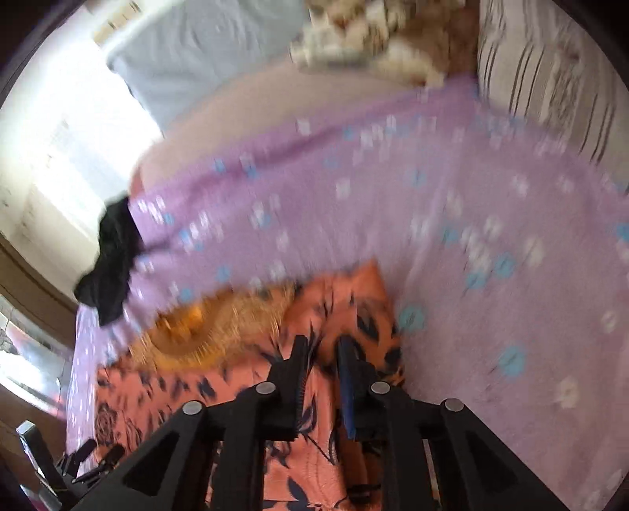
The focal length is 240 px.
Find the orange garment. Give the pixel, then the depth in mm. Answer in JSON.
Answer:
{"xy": [307, 444], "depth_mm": 130}

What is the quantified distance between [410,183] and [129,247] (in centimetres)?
58.8

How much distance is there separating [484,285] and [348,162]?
0.257 m

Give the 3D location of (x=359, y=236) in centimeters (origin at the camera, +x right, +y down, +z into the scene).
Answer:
(4.1, -4.0, 24.0)

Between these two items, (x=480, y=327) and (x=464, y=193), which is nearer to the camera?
(x=480, y=327)

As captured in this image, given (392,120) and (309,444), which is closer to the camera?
(309,444)

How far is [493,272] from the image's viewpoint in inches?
6.24

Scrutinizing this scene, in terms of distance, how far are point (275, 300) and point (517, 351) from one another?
20.4 cm

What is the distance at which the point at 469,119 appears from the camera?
275 millimetres

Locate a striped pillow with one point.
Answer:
(549, 87)

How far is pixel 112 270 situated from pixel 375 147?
0.607 metres

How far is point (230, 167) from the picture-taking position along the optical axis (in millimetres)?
384

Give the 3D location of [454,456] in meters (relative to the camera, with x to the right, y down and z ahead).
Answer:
(0.038, 0.051, 0.045)

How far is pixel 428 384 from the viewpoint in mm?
140

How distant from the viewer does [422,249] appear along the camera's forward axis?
0.657 feet

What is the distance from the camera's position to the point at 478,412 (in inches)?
4.43

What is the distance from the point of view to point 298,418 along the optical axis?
0.069m

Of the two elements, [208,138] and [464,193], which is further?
[208,138]

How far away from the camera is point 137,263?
1.423 feet
